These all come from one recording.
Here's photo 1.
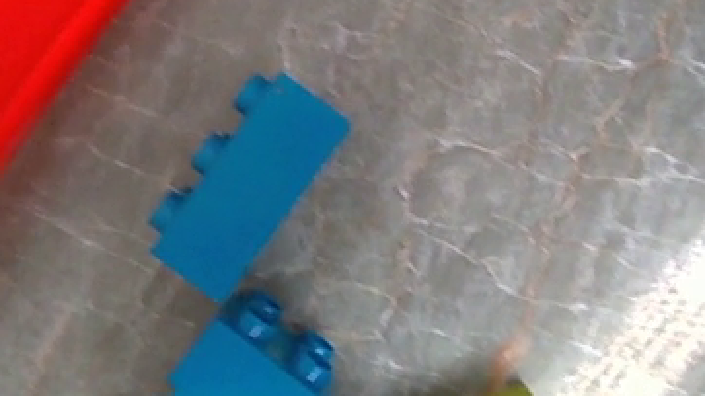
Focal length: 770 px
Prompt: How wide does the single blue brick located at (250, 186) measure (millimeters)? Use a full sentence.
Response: The width across the single blue brick located at (250, 186) works out to 23 mm.

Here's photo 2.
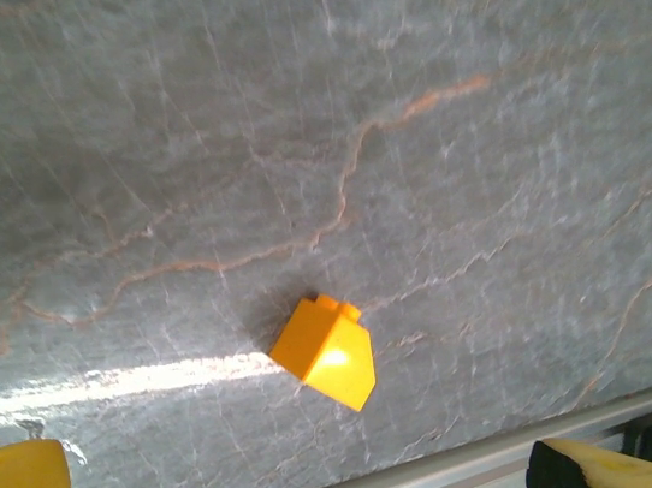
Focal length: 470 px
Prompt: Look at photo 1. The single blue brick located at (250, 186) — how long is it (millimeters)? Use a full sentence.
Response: At its longest, the single blue brick located at (250, 186) measures roughly 47 mm.

